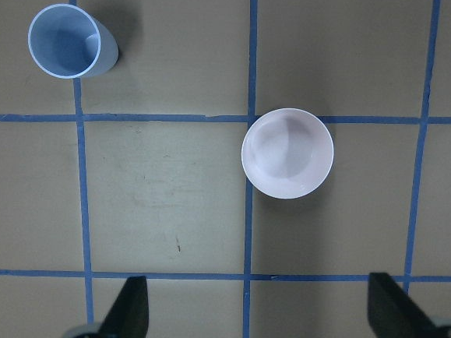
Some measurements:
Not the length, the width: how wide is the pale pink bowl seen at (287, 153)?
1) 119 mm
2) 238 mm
1)
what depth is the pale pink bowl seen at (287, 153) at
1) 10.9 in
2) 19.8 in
2)
